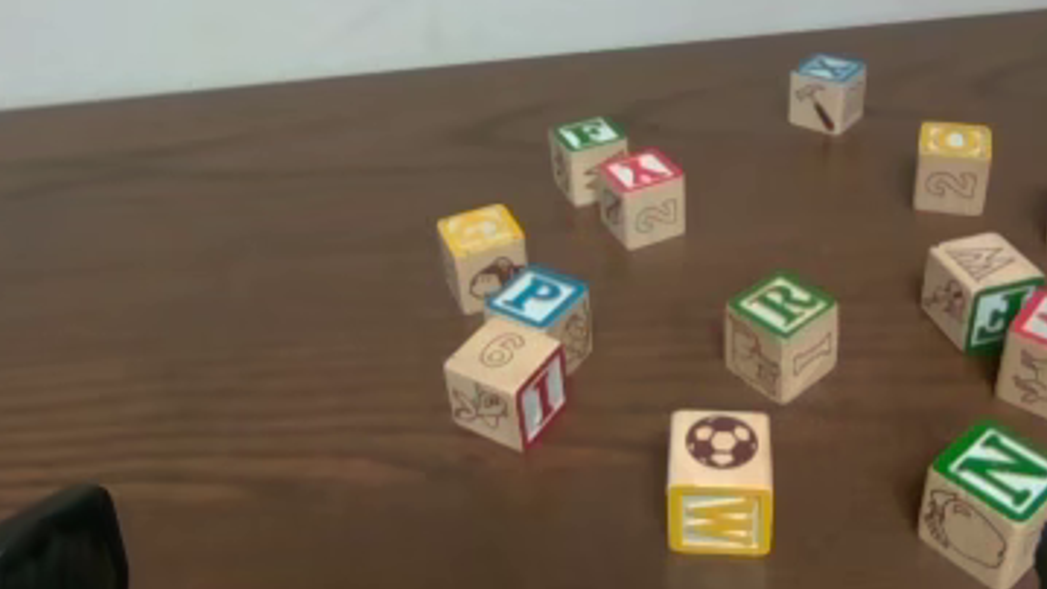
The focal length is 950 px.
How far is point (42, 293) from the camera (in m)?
0.434
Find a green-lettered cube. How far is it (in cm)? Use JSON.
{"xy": [995, 479], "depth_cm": 26.3}
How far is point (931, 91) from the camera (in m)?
0.530
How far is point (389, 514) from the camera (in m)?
0.307
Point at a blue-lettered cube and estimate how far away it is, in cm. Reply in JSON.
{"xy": [543, 301], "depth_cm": 34.7}
